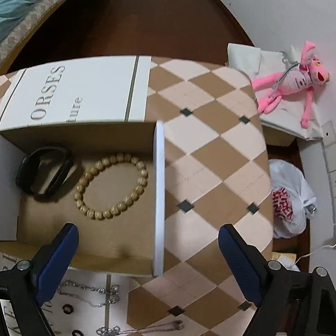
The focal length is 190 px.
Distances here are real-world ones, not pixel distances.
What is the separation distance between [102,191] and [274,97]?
68.4 centimetres

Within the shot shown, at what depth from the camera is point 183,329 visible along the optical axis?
0.505 feet

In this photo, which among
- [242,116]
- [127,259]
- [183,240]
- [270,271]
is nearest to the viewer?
[270,271]

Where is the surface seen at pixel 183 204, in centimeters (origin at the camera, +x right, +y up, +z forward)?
(1.7, -3.9, 20.1)

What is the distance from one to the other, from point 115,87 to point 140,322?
303 mm

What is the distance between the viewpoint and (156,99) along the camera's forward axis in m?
0.243

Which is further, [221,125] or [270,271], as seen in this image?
[221,125]

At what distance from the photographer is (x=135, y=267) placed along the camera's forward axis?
5.31 inches

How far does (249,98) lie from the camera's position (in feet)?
0.855

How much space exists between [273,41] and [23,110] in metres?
1.096

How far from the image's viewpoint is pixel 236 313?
16.3 cm

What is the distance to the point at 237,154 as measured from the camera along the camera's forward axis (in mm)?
227

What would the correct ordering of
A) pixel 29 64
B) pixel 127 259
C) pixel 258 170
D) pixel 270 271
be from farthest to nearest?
pixel 29 64 > pixel 258 170 > pixel 127 259 > pixel 270 271

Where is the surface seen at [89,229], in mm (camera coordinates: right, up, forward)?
(-83, -66, 181)

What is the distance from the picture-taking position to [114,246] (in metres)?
0.178

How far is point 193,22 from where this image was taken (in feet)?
3.514

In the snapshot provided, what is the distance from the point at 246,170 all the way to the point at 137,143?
0.135m

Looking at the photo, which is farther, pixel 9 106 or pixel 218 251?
pixel 9 106

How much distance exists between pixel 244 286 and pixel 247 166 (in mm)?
173

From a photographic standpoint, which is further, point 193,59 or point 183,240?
point 193,59

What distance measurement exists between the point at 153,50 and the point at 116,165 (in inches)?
38.19

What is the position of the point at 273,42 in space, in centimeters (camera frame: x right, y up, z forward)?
(57.4, 65.6, 70.6)

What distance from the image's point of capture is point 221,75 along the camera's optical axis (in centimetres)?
27.1
